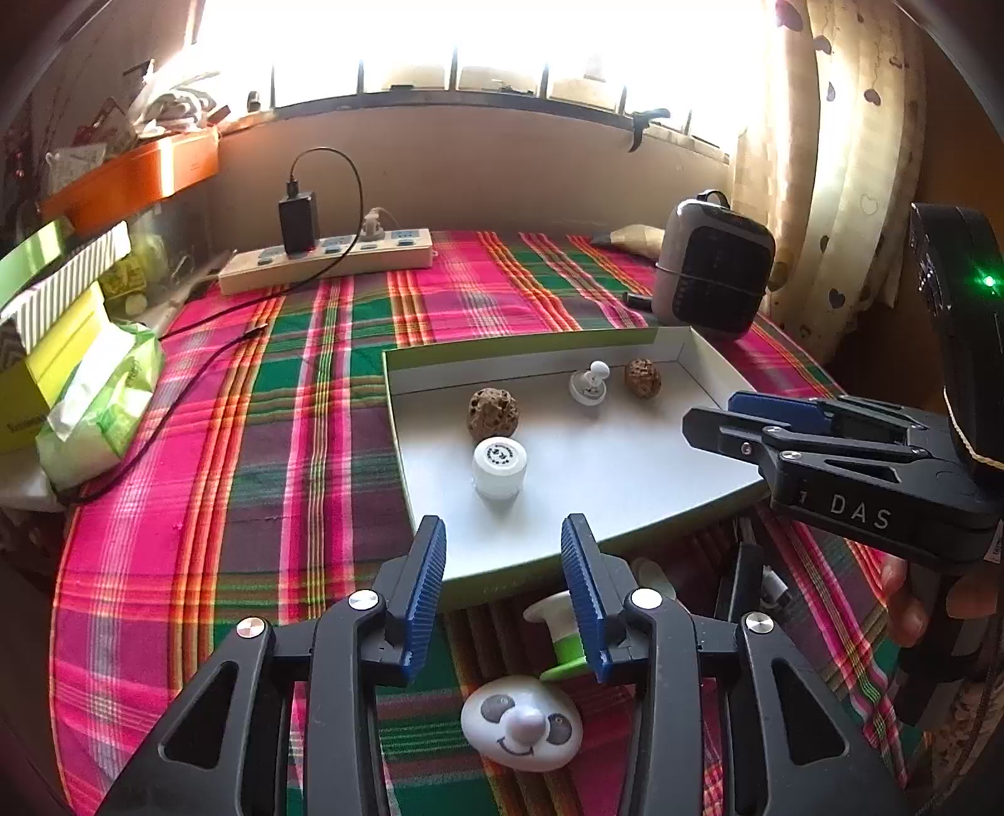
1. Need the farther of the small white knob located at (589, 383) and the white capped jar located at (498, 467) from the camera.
Farther: the small white knob
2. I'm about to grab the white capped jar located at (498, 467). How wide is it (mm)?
About 26 mm, judging by the image.
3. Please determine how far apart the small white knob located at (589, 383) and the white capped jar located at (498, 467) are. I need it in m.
0.09 m or so.
